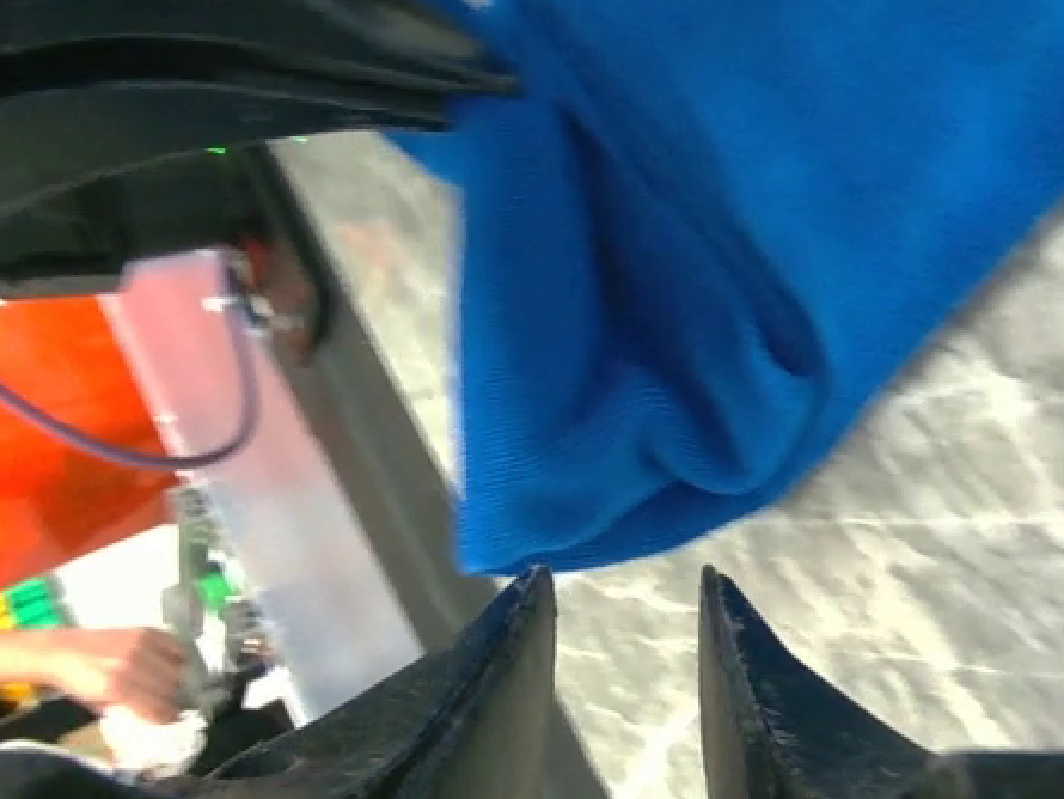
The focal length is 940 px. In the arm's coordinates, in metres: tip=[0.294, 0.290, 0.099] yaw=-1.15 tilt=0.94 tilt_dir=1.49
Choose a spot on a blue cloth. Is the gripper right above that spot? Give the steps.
Blue cloth: pixel (795, 120)
Going straight down, the gripper lands at: (947, 443)
Error right in the picture ≈ -0.041 m
Error up in the picture ≈ 0.061 m
Picture right, in the arm's axes = (cos(yaw), sin(yaw)) = (cos(-1.15), sin(-1.15)) = (0.408, -0.913)
Picture up, in the arm's axes = (-sin(yaw), cos(yaw)) = (0.913, 0.408)
Move = error right × picture right + error up × picture up = -0.041 × (0.408, -0.913) + 0.061 × (0.913, 0.408) = (0.039, 0.062) m
New position = tip + move = (0.294, 0.290) + (0.039, 0.062) = (0.333, 0.352) m
Length of the move = √(0.039² + 0.062²) = 0.073 m
Lined up (within 0.02 m)? 0.073 ≥ 0.02, so no
